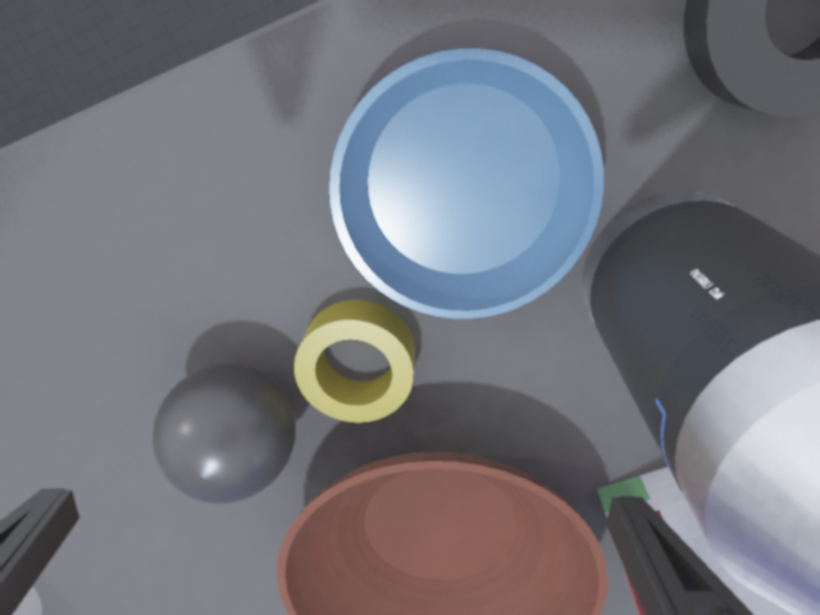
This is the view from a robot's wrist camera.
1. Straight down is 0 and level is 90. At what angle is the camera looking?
26 degrees
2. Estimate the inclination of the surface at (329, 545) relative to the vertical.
46 degrees
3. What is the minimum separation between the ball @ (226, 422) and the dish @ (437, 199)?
6.2 centimetres
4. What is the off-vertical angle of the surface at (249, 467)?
53 degrees
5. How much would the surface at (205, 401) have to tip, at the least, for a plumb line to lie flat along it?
28 degrees
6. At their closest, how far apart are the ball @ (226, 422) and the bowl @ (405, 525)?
1.7 centimetres
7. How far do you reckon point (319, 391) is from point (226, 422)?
4.1 centimetres
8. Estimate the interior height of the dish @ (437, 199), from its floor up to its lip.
1.7 centimetres
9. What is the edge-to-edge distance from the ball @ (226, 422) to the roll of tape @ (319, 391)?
0.7 centimetres
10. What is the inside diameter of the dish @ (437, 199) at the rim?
8.8 centimetres
